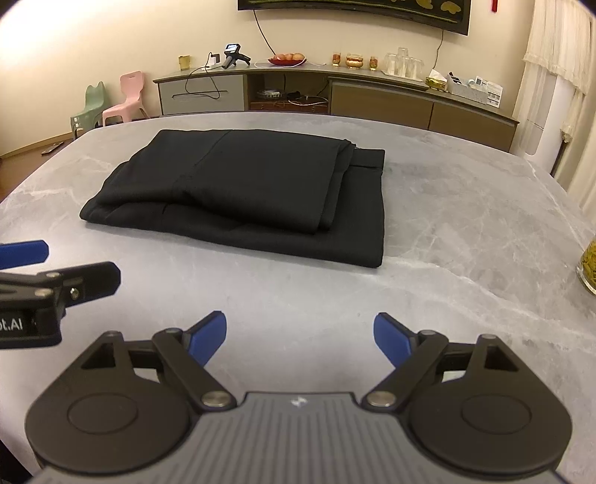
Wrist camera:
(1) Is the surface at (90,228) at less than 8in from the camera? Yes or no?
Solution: No.
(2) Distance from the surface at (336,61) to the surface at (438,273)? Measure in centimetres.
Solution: Somewhere around 174.8cm.
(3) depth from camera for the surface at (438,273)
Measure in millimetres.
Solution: 226mm or so.
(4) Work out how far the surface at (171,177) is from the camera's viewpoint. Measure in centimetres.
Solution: Close to 27.9cm.
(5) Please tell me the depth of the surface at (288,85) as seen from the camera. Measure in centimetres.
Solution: Around 154.7cm.
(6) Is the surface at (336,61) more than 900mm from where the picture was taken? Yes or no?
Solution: Yes.
